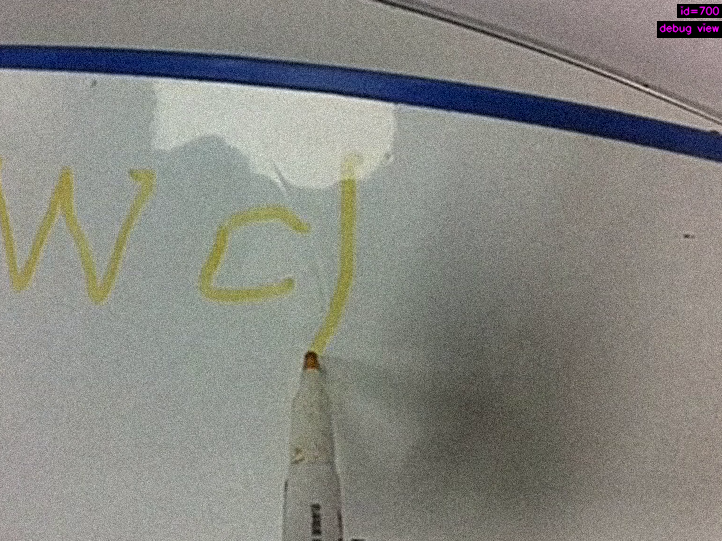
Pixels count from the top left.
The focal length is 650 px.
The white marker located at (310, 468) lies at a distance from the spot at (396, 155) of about 0.062 meters.
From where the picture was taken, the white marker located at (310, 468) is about 0.101 meters away.
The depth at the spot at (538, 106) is 0.121 meters.
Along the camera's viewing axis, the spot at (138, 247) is 0.139 meters out.
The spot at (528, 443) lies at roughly 0.143 meters from the camera.
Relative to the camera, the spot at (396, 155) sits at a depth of 0.126 meters.
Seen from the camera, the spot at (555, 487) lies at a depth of 0.146 meters.
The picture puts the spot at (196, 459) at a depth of 0.156 meters.
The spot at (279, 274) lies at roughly 0.137 meters from the camera.
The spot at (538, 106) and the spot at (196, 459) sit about 0.115 meters from each other.
